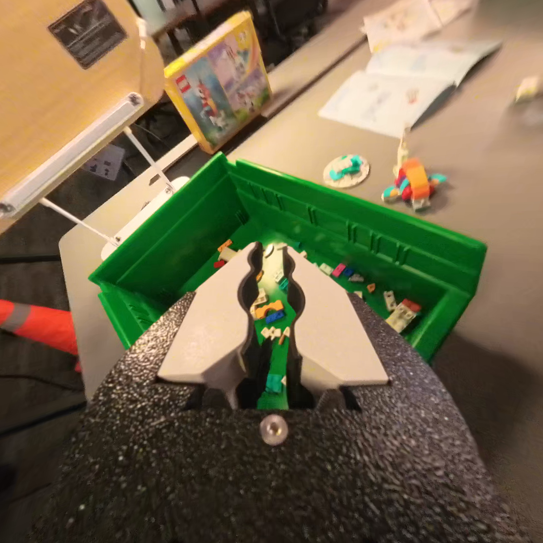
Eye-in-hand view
> The orange arch located at (265, 310): less than 5 inches from camera?
No.
> What's the depth to the colourful partial build located at (411, 185)?
10.6 inches.
> distance camera the yellow lego box located at (220, 79)
16.5 inches.
> need distance the green bin located at (323, 211) to the orange arch located at (265, 310)
5.0 inches.
> Tell me how far into the scene the green bin located at (323, 211) sits, measured from the camera.
8.7 inches.
> Determine the additional camera distance of the booklet located at (390, 94) over the teal brick located at (273, 383).
5.7 inches.
> Which object lies further away from the lens, the point at (215, 245) or the point at (194, 179)?
The point at (215, 245).
> What's the camera depth reading for the point at (21, 318)?
38.3 inches.
